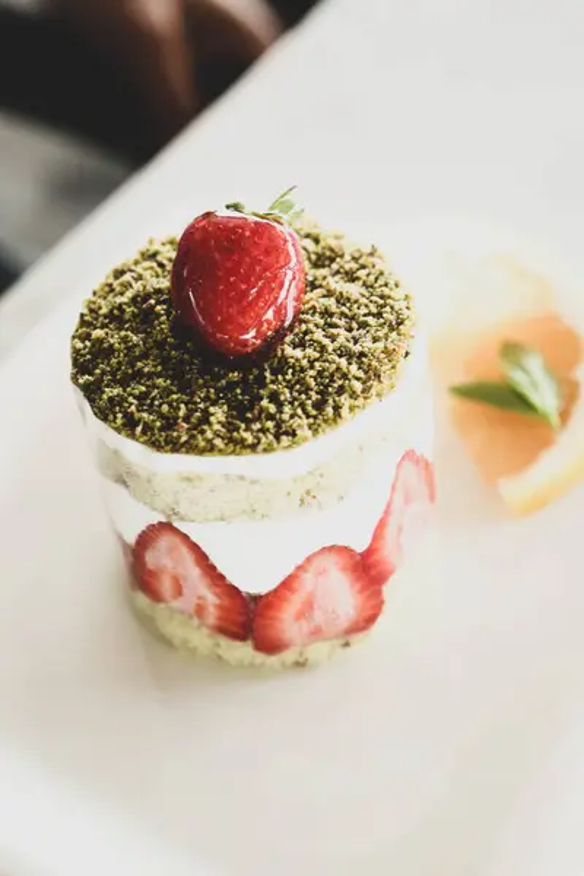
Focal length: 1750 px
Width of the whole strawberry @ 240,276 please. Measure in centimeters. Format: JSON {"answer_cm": 2.4}
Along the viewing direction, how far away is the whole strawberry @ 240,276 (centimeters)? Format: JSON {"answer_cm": 31.8}
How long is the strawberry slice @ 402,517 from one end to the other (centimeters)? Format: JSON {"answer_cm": 2.7}
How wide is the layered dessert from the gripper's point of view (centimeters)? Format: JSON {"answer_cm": 6.4}
